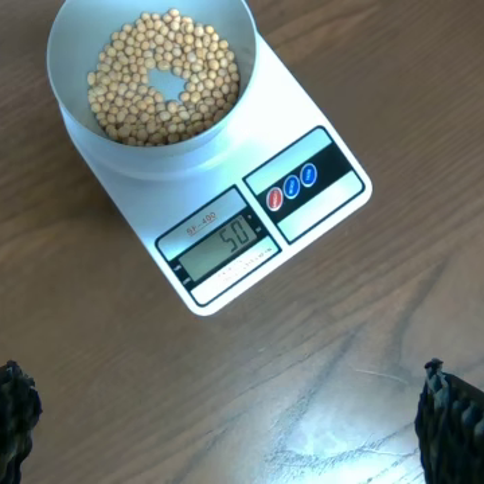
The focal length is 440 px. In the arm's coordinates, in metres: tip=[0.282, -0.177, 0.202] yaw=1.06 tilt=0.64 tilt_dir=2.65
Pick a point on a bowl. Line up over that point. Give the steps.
Bowl: pixel (149, 132)
Spot straight below the gripper: (233, 345)
Gap right in the image ≈ -0.052 m
Gap up in the image ≈ 0.129 m
Image right, in the arm's axes = (cos(yaw), sin(yaw)) = (cos(1.06), sin(1.06)) = (0.489, 0.872)
Image up, in the arm's axes = (-sin(yaw), cos(yaw)) = (-0.872, 0.489)
Move = gap right · image right + gap up · image up = -0.052 · (0.489, 0.872) + 0.129 · (-0.872, 0.489) = (-0.138, 0.018) m
Target = tip + move = (0.282, -0.177) + (-0.138, 0.018) = (0.144, -0.159) m
Distance to move = √((-0.138)² + 0.018²) = 0.139 m
Lined up to begin with (within 0.02 m)? 0.139 ≥ 0.02, so no
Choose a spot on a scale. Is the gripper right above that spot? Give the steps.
Scale: pixel (315, 221)
Spot straight below the gripper: (233, 345)
Gap right in the image ≈ 0.056 m
Gap up in the image ≈ 0.085 m
Image right, in the arm's axes = (cos(yaw), sin(yaw)) = (cos(1.06), sin(1.06)) = (0.489, 0.872)
Image up, in the arm's axes = (-sin(yaw), cos(yaw)) = (-0.872, 0.489)
Move = gap right · image right + gap up · image up = 0.056 · (0.489, 0.872) + 0.085 · (-0.872, 0.489) = (-0.047, 0.090) m
Target = tip + move = (0.282, -0.177) + (-0.047, 0.090) = (0.235, -0.087) m
Distance to move = √((-0.047)² + 0.090²) = 0.102 m
Lined up (within 0.02 m)? 0.102 ≥ 0.02, so no
